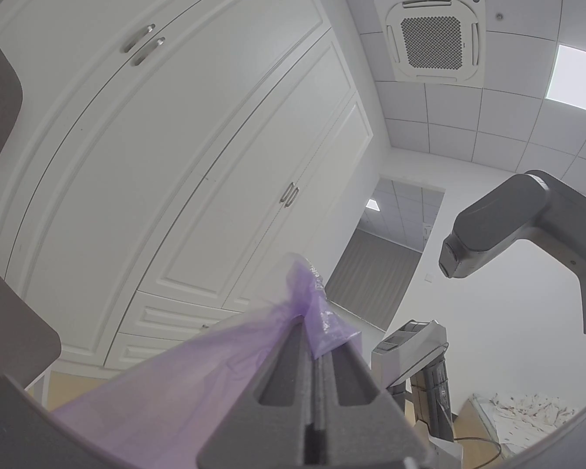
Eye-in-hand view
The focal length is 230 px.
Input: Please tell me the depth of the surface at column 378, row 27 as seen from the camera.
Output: 1.469 m
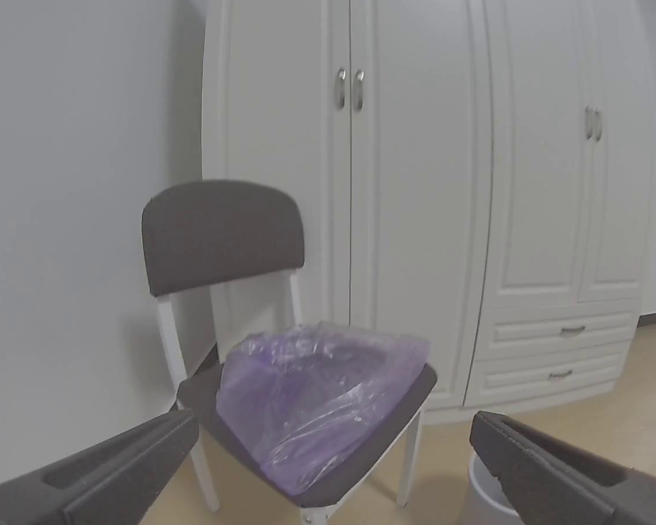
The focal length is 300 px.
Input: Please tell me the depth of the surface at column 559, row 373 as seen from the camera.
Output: 0.902 m
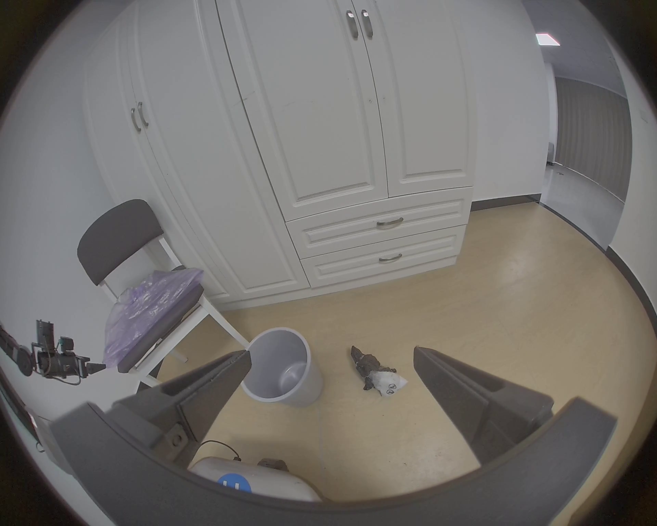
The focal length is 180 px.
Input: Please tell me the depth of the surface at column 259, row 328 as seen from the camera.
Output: 0.840 m
